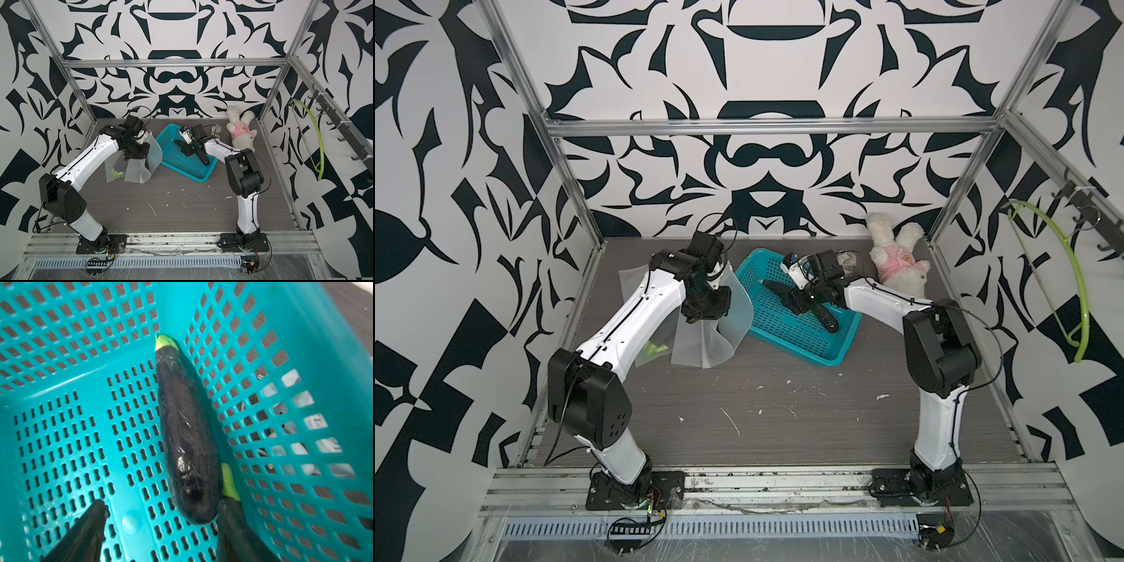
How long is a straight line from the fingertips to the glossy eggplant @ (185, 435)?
0.046 metres

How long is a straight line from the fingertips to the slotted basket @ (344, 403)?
0.090 metres

